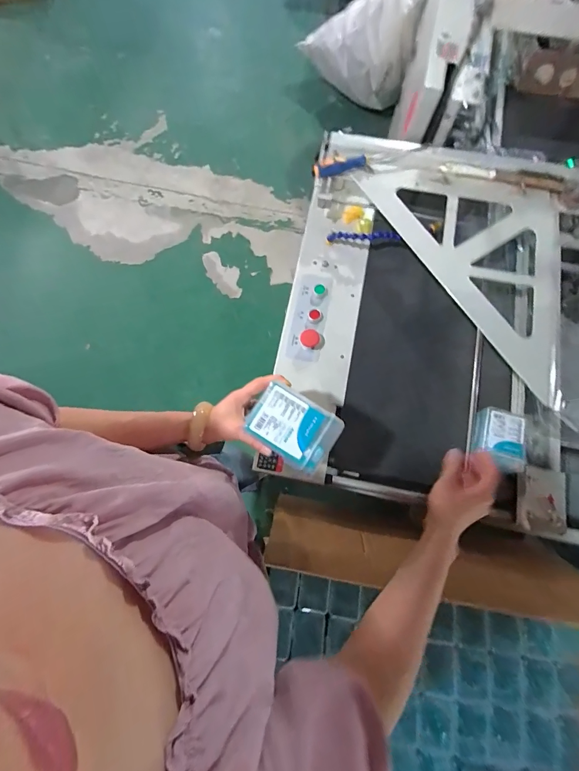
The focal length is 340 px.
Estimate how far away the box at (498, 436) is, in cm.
61.6
